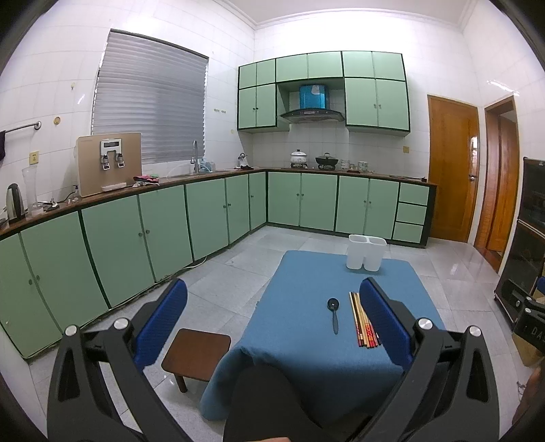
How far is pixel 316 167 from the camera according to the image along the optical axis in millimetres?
2923

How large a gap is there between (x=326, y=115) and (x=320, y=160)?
607 mm

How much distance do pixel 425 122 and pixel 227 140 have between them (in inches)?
109.83

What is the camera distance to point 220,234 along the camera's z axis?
6.653 feet

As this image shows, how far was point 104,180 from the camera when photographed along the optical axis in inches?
42.37

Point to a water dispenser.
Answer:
[109,164]

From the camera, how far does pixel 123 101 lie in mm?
1262

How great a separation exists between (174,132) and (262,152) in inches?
63.16

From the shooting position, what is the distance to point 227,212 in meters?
2.07

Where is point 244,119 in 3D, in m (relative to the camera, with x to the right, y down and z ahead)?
(-0.431, -1.492, 2.750)

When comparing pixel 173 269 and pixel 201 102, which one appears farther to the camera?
pixel 201 102

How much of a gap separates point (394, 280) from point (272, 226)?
2.29 m

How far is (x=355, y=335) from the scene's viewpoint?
1.495 ft

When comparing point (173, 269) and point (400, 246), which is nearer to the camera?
point (173, 269)

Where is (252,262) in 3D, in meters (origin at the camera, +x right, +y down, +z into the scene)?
(-0.198, 0.365, 1.896)

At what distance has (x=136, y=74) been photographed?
1.27 metres

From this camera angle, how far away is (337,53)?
6.232 ft
